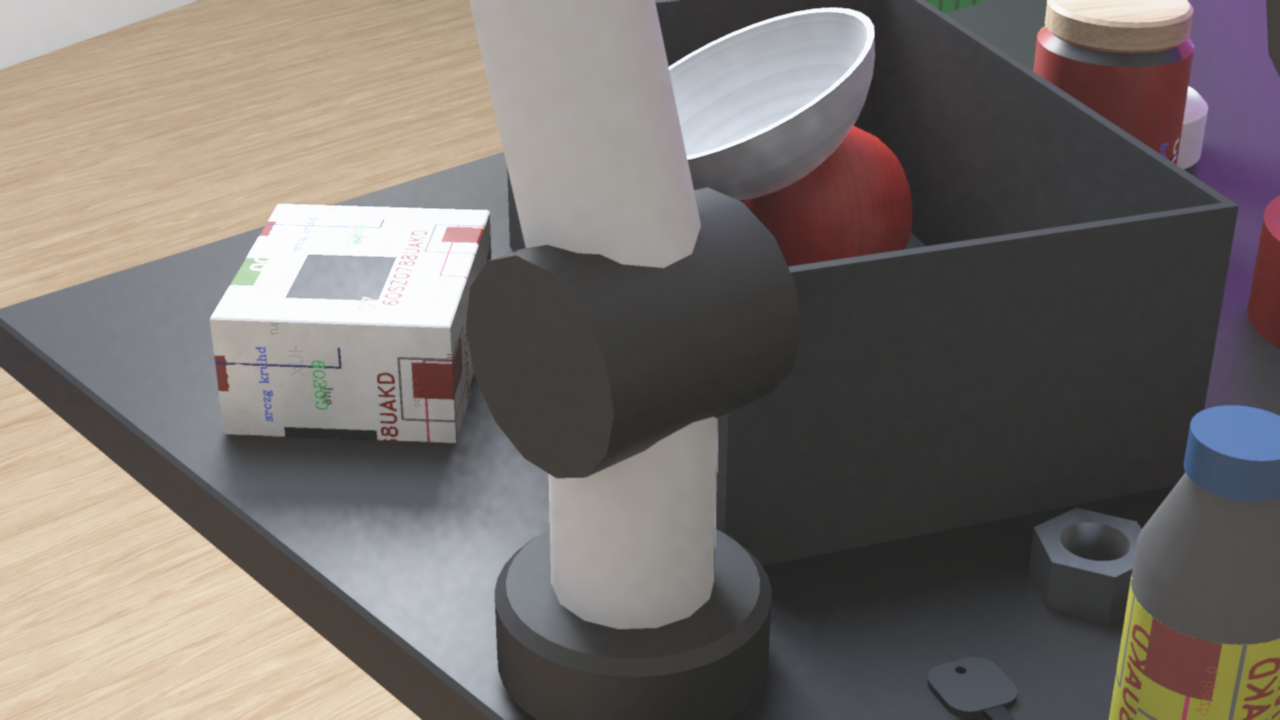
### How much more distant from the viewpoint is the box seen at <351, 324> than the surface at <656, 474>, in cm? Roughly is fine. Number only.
17

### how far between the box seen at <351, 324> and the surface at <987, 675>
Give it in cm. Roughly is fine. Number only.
29

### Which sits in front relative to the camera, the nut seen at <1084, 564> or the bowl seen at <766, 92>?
nut

